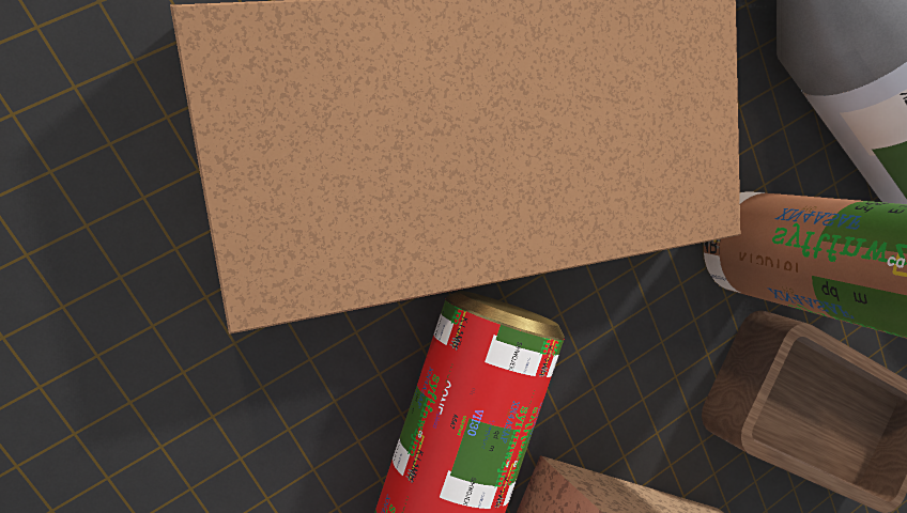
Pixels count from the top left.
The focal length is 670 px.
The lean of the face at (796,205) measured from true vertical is 0°.
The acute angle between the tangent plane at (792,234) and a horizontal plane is 90°.
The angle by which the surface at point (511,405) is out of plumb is 87°.
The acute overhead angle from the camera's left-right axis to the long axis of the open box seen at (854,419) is 27°.
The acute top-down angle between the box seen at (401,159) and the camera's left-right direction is 6°.
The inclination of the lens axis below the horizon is 68°.
